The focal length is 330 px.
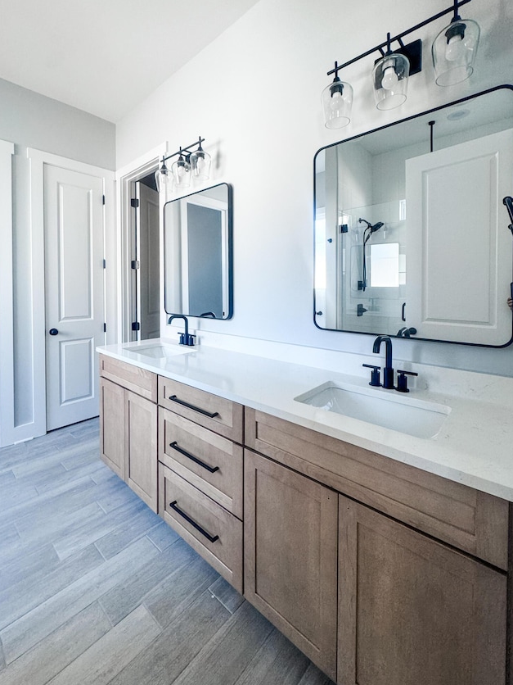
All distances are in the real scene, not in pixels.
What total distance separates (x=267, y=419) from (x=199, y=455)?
472 mm

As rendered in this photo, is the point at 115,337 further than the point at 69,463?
Yes

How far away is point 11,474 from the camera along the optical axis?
231cm

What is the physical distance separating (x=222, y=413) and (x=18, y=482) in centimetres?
184

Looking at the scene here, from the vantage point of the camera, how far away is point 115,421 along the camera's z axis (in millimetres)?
2034

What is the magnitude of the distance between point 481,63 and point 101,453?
2.71 metres

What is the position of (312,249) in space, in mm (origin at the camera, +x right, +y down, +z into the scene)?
(273, -456, 1639)

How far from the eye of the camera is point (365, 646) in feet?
2.99

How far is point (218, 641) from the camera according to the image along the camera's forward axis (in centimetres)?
122

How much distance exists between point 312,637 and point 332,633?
0.30ft

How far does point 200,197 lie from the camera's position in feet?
7.31

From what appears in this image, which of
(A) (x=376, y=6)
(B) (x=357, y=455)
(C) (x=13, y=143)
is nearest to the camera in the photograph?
(B) (x=357, y=455)

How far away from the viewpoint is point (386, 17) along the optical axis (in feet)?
4.42

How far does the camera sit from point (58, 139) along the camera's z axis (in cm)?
285

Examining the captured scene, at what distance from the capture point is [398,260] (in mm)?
1347

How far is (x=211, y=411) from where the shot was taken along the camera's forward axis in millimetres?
1349

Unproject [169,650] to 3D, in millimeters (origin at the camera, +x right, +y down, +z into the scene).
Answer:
(-308, 1089, 1181)

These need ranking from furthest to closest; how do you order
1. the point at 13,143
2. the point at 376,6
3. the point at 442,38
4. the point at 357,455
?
the point at 13,143 → the point at 376,6 → the point at 442,38 → the point at 357,455

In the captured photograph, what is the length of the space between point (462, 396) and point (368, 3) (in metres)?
1.64

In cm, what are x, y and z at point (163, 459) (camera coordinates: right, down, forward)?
(-46, 58, 165)

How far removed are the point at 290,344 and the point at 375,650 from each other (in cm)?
119

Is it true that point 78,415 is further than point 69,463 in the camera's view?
Yes

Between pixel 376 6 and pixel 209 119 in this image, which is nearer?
pixel 376 6
